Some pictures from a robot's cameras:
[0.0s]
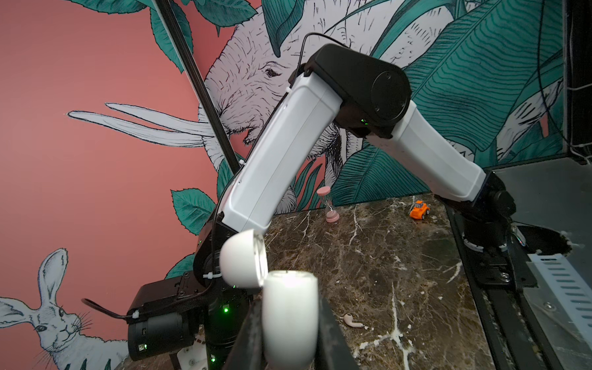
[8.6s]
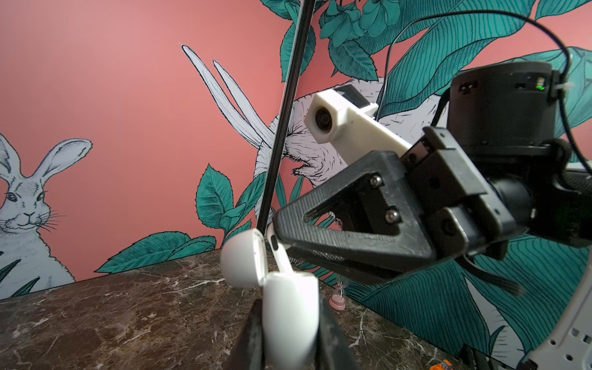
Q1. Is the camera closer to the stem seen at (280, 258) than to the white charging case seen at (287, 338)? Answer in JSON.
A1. {"answer": false}

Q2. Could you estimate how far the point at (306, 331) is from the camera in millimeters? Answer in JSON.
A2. {"answer_mm": 74}

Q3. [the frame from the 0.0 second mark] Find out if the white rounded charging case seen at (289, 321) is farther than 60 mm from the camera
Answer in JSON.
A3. {"answer": true}

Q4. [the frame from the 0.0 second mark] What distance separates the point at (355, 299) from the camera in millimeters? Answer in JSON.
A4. {"answer_mm": 436}

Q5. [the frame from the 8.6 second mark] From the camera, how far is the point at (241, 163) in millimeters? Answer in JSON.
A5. {"answer_mm": 814}

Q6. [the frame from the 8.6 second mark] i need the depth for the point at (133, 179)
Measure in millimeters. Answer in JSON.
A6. {"answer_mm": 537}

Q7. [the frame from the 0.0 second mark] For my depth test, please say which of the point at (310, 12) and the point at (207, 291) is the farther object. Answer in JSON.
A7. {"answer": "point at (310, 12)"}

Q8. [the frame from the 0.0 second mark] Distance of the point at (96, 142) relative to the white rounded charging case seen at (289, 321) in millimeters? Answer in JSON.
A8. {"answer_mm": 754}

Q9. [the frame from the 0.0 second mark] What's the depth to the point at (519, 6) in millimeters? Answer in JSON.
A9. {"answer_mm": 507}

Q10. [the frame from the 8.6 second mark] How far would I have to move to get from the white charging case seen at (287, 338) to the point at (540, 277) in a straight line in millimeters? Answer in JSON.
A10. {"answer_mm": 744}

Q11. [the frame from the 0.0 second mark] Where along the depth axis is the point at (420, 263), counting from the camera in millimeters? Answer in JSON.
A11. {"answer_mm": 455}

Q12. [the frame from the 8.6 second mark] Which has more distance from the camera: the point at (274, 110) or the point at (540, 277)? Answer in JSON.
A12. {"answer": "point at (274, 110)"}

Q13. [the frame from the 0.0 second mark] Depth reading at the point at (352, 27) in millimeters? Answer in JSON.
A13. {"answer_mm": 624}

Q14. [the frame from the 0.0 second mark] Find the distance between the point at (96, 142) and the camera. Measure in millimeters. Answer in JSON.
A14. {"answer_mm": 580}

